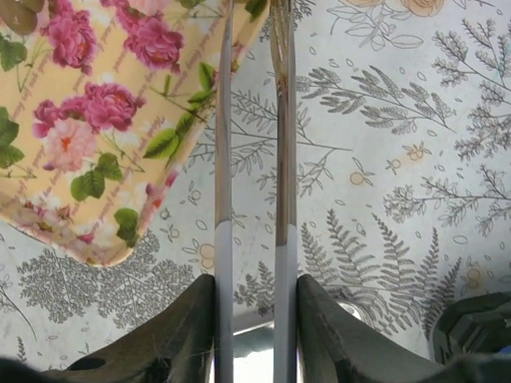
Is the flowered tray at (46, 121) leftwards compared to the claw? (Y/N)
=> Y
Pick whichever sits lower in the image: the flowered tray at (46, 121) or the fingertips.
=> the fingertips
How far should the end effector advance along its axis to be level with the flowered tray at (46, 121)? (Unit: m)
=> about 0.140 m
